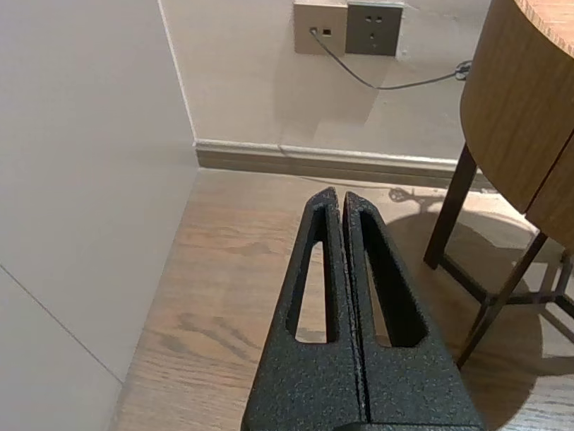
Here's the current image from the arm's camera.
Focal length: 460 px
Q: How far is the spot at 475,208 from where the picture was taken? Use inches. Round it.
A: approx. 39 inches
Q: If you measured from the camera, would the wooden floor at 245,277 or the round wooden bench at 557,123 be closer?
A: the round wooden bench
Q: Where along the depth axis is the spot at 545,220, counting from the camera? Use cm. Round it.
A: approx. 41 centimeters
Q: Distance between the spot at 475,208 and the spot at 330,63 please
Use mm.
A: approx. 454 millimeters
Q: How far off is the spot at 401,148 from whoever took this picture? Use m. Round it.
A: approx. 0.96 meters
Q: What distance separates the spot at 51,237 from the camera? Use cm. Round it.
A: approx. 58 centimeters
